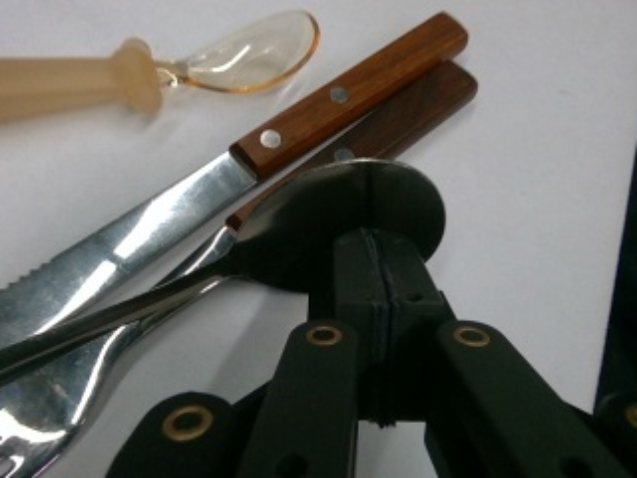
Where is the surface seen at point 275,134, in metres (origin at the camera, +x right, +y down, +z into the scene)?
(-0.012, -0.030, 0.125)

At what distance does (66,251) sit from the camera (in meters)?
0.108

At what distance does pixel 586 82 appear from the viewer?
172 millimetres

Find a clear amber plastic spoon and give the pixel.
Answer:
(112, 74)

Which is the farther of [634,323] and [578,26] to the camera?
[634,323]

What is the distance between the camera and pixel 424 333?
0.247 ft

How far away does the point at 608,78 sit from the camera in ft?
0.575

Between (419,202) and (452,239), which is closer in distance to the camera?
(419,202)

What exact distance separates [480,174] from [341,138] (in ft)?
0.166

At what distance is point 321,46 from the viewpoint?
15.7cm

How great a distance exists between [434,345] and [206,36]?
0.433 feet

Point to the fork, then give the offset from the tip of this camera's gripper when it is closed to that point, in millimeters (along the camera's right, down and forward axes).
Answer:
(60, 419), offset (-68, 31, -20)

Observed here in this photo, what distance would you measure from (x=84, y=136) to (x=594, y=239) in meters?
0.162

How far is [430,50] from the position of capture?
149mm

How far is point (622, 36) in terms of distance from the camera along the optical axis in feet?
0.620

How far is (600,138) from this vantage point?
0.524 feet

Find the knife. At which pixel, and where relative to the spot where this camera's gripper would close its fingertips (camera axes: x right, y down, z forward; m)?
(212, 190), offset (-0.042, -0.021, 0.006)

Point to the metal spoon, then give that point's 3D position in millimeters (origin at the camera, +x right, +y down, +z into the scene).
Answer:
[349, 212], at (7, -6, 93)

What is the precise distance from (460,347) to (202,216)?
0.076 metres

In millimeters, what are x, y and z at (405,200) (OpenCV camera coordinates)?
(19, -9, 95)
